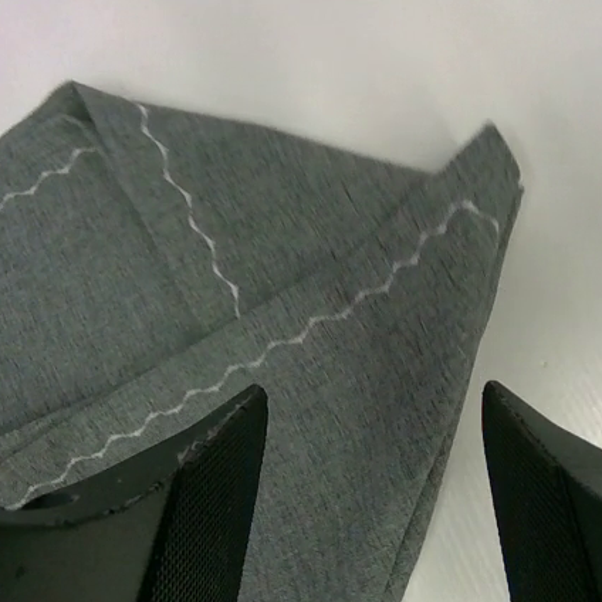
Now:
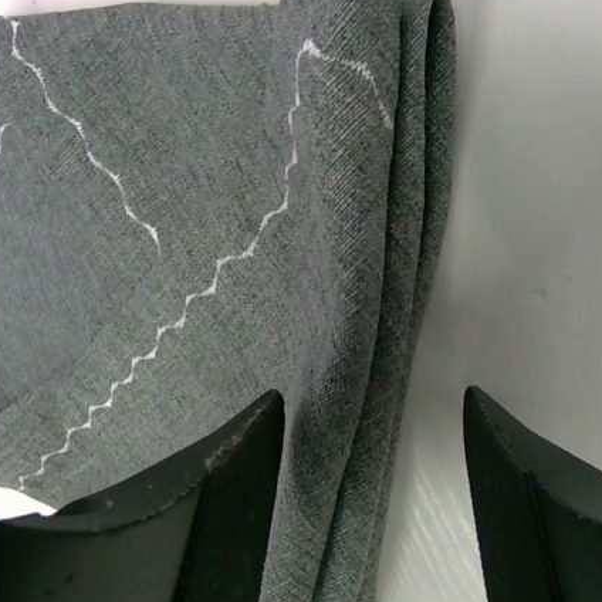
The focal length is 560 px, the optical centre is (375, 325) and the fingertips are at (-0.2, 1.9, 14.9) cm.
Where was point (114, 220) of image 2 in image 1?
[200, 274]
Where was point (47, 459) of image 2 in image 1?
[35, 489]
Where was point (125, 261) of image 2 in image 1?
[199, 309]
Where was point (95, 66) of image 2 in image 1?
[215, 158]
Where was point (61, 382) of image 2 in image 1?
[86, 410]
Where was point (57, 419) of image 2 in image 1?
[65, 447]
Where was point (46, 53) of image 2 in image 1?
[174, 138]
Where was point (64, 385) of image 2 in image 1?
[90, 413]
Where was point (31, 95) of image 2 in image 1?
[152, 165]
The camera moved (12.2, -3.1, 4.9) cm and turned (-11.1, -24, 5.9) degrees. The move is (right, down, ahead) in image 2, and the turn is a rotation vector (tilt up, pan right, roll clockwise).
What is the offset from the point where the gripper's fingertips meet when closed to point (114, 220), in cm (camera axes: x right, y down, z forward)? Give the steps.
In image 1: (200, 274)
Lens distortion: small
Corrected for the turn = (200, 274) rotated by (11.1, 24, -5.9) degrees = (429, 171)
Parallax in x = 429 − 114 = 315 px
Pixels from centre = 429 − 375 = 54 px
Depth = (focal length × move right − pixels from centre × move ahead) ÷ parallax = (560 × 12.2 − 54 × 4.9) ÷ 315 = (6832 − 264.6) ÷ 315 = 6567.4 ÷ 315 = 20.8 cm
Right of the camera = (x − centre x) × depth ÷ focal length = (114 − 375) × 20.8 ÷ 560 = -9.7 cm
Down from the camera = (y − centre y) × depth ÷ focal length = (220 − 325) × 20.8 ÷ 560 = -3.9 cm
From the fingertips = (right, down, depth) − fingertips = (-9.7, -3.9, 20.8) − (-0.2, 1.9, 14.9) = (-9.5, -5.8, 5.9) cm
If I closed now, would that point be between the fingertips? no
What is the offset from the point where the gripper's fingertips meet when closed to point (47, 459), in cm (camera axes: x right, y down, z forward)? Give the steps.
In image 1: (35, 489)
Lens distortion: small
Corrected for the turn = (35, 489) rotated by (11.1, 24, -5.9) degrees = (320, 379)
Parallax in x = 320 − 47 = 273 px
Pixels from centre = 320 − 375 = -55 px
Depth = (focal length × move right − pixels from centre × move ahead) ÷ parallax = (560 × 12.2 − (-55) × 4.9) ÷ 273 = (6832 − (-269.5)) ÷ 273 = 7101.5 ÷ 273 = 26.0 cm
Right of the camera ≈ -15.4 cm
Down from the camera ≈ 6.3 cm
From the fingertips = (right, down, depth) − fingertips = (-15.4, 6.3, 26.0) − (-0.2, 1.9, 14.9) = (-15.2, 4.4, 11.1) cm
If I closed now, would that point be between the fingertips? no
